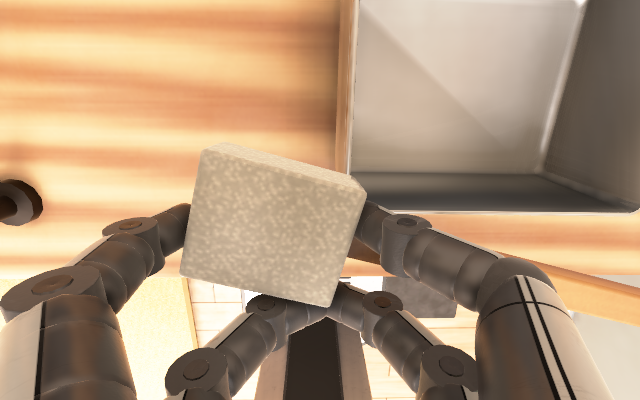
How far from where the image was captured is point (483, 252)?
8.3cm

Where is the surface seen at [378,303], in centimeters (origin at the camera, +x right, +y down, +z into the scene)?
(2.3, 4.1, 12.0)

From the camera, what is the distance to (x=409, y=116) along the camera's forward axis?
0.245 metres

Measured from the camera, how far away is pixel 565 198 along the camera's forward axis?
0.669 ft

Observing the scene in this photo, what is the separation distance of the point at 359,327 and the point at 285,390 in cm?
72.7

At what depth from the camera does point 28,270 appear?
290 mm

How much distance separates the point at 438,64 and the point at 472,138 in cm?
6.6

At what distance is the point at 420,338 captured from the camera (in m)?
0.103

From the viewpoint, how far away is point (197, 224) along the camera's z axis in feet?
0.357

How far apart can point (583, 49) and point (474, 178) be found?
0.116 m

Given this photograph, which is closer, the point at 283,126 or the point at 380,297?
the point at 380,297

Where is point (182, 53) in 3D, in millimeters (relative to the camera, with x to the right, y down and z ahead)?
(-103, -110, 229)

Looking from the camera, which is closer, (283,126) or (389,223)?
(389,223)

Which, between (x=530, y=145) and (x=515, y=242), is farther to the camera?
(x=515, y=242)

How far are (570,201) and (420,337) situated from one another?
0.167m

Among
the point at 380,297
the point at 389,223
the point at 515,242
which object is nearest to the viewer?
the point at 389,223

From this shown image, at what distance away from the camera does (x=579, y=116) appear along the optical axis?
224mm

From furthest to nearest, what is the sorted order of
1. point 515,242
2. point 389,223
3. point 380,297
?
point 515,242 → point 380,297 → point 389,223

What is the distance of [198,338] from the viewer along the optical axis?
1327 mm

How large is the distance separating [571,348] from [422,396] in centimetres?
5.1

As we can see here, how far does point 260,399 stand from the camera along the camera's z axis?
0.702 m

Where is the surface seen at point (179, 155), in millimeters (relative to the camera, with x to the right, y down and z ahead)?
(-118, -37, 255)
